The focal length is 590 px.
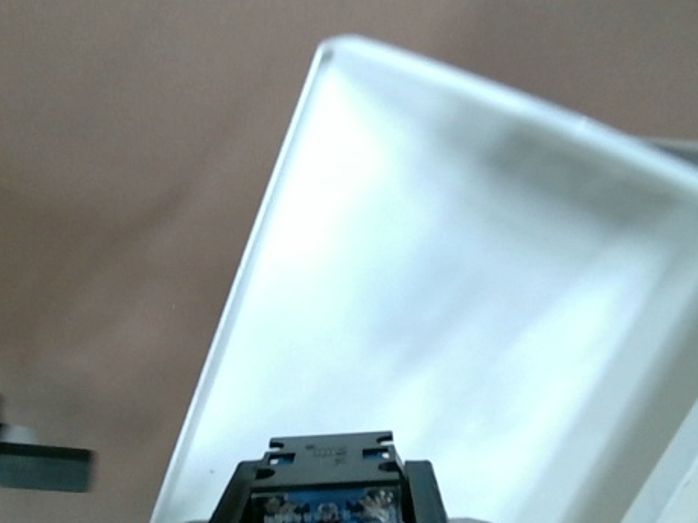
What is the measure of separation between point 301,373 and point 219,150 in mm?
175

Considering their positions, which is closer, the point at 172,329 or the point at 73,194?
the point at 73,194

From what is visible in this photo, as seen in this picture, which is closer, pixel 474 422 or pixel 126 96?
pixel 474 422

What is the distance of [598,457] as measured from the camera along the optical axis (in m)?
0.264

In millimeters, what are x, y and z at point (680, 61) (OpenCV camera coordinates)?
(201, -122, 349)

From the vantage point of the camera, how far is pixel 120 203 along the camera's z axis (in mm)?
363

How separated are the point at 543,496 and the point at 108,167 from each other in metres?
0.300

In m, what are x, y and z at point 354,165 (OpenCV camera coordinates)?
(0.002, -0.035, 0.215)

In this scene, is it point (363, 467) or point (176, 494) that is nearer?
point (363, 467)

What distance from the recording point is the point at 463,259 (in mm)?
231

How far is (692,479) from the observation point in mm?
290

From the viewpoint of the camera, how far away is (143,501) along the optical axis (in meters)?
0.425

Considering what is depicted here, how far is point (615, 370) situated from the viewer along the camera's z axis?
0.254 m

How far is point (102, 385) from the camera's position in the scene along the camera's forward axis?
0.397 meters

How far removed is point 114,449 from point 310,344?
0.251 meters

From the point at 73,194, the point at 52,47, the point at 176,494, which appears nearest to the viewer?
the point at 176,494

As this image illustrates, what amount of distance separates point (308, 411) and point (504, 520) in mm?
108

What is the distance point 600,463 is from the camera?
0.870ft

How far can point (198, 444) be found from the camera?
0.775 ft

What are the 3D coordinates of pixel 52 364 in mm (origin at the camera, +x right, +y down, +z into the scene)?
(-196, 68, 392)

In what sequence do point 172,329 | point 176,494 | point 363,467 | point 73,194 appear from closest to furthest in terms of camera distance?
point 363,467 < point 176,494 < point 73,194 < point 172,329

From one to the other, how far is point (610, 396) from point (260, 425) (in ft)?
0.508

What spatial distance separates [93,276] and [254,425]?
0.630 ft
